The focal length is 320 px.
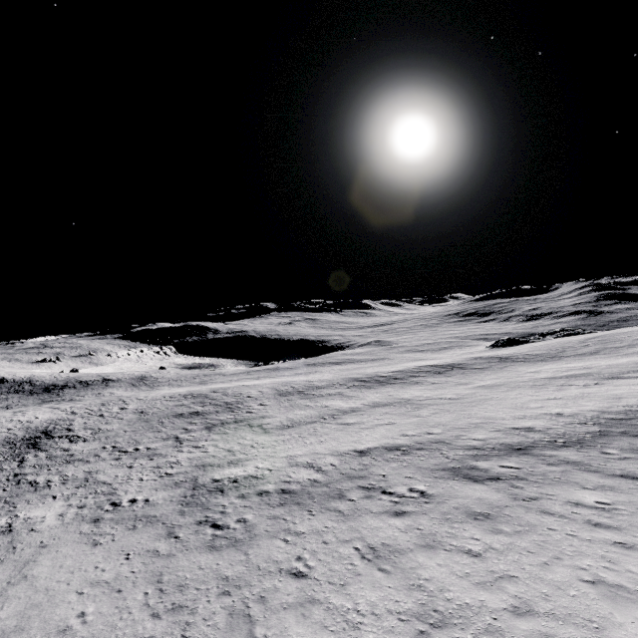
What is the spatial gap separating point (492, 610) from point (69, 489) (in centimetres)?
2583

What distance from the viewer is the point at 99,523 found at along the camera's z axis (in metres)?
16.4

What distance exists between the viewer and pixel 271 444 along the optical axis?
83.0ft

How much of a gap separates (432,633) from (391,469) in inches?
369

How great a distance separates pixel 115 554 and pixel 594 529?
17.4m

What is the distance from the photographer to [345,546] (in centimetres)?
1084

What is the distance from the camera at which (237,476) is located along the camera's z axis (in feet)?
64.0

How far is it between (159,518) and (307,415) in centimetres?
1875

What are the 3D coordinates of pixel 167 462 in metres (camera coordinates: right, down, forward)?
(-11.63, 11.01, 24.56)

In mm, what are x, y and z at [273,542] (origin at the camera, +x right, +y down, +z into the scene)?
(-1680, 8287, 11812)

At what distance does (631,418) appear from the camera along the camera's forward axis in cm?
1788

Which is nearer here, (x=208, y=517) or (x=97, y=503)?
(x=208, y=517)

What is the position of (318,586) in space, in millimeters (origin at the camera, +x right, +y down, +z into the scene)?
(-14, 7748, 9234)

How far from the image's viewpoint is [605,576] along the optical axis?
7.94 metres

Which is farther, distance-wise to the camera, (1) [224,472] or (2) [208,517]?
(1) [224,472]

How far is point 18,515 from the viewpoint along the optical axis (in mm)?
18906

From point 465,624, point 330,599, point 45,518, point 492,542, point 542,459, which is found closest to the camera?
point 465,624

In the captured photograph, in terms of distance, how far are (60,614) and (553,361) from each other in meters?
52.7

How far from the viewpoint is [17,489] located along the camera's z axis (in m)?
22.6

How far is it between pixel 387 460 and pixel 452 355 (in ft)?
221

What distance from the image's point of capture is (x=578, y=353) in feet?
149

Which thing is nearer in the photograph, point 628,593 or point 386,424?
point 628,593

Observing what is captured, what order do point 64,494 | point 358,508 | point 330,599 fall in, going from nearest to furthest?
point 330,599 < point 358,508 < point 64,494
